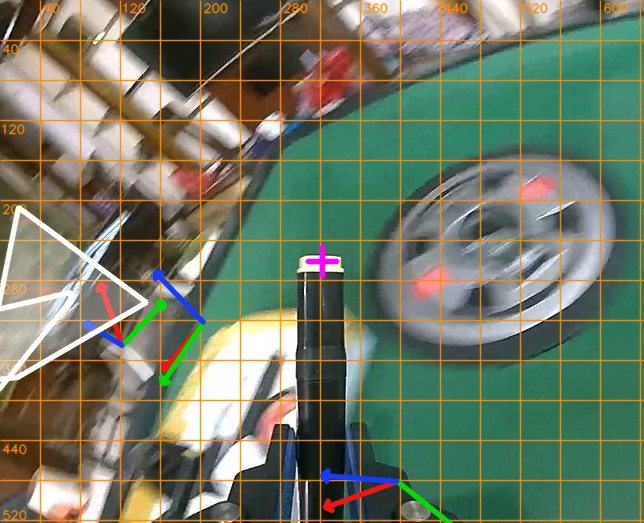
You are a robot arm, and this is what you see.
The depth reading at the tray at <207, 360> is 39.2 cm.
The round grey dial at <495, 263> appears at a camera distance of 27.9 cm.
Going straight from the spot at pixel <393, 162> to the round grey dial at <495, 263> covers 23.4 cm.
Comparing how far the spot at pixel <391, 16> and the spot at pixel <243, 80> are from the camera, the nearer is the spot at pixel <391, 16>.
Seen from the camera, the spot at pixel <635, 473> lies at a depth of 13.1 cm.
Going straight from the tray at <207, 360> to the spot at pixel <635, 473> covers 38.4 cm.
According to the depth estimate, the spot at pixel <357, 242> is 41.2 cm from the camera.
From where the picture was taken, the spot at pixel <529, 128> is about 35.6 cm away.
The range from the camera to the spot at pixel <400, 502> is 7.2 cm.
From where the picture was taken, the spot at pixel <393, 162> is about 47.4 cm away.
